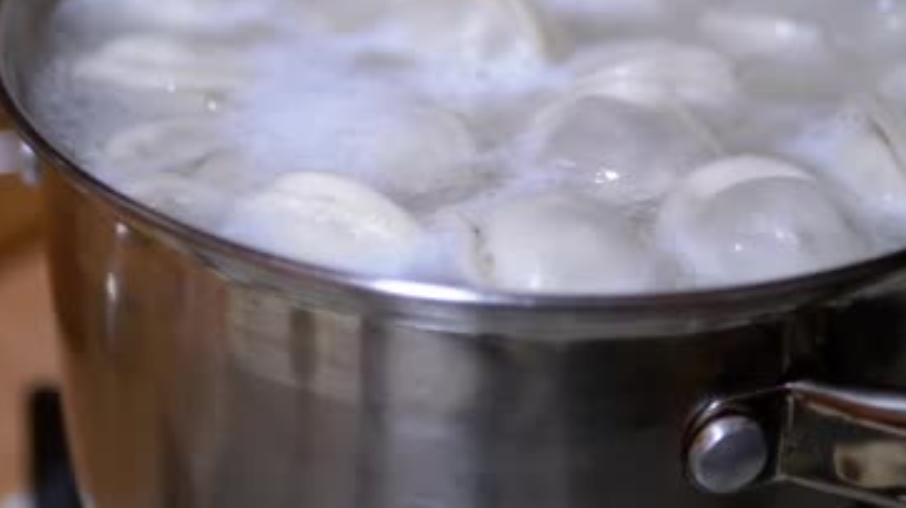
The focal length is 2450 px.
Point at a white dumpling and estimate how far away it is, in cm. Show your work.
Position in the image: (754, 223)
Opposite edges: (656, 221), (864, 241)
Span in pixels = √((864 - 656)² + (241 - 221)²) = 209 px
Actual span ≈ 3.4 cm
Distance from the camera = focal length · actual span / span in pixels = 2450 · 3.4 / 209 = 39.9 cm
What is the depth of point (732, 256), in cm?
40.2
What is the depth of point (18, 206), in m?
0.657
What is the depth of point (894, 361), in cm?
39.6
